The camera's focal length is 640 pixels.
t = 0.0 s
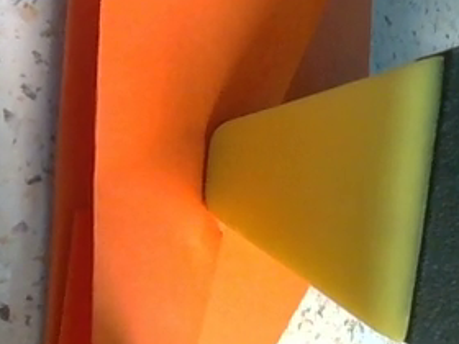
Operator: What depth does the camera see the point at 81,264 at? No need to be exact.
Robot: 9 cm
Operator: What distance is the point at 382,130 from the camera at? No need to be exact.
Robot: 8 cm
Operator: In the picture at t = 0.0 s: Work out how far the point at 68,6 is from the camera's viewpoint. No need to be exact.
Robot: 9 cm
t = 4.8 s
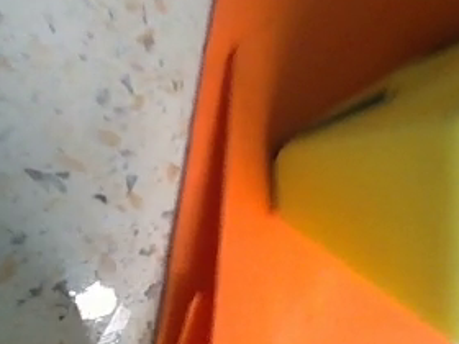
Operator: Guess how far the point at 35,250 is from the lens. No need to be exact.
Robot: 9 cm
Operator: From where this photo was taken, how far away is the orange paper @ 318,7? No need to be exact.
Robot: 12 cm
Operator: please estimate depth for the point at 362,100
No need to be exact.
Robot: 12 cm
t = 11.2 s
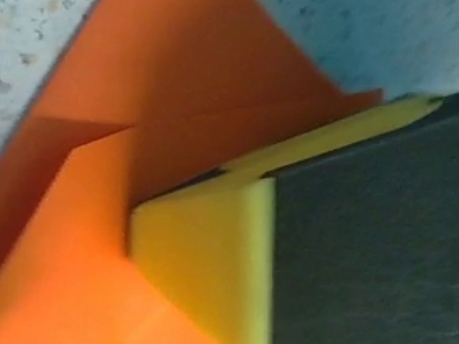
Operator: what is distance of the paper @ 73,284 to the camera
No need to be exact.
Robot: 13 cm
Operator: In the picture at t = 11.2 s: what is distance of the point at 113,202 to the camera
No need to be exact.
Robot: 13 cm
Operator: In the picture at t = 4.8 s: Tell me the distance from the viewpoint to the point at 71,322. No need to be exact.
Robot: 9 cm
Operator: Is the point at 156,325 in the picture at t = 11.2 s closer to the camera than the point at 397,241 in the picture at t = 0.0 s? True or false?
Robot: False
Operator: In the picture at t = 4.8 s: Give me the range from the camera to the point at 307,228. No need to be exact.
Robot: 11 cm
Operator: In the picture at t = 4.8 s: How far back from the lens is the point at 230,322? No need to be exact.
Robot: 11 cm
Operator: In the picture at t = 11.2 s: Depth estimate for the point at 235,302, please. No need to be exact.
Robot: 11 cm
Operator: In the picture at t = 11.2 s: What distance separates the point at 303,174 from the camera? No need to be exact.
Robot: 10 cm
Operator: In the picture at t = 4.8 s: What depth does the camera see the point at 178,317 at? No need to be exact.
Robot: 11 cm
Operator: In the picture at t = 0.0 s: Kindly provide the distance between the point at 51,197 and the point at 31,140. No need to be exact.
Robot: 1 cm
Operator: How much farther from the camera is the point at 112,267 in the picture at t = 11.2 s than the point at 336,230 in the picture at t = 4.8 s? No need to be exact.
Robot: 3 cm
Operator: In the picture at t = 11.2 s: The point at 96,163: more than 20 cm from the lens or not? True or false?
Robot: False
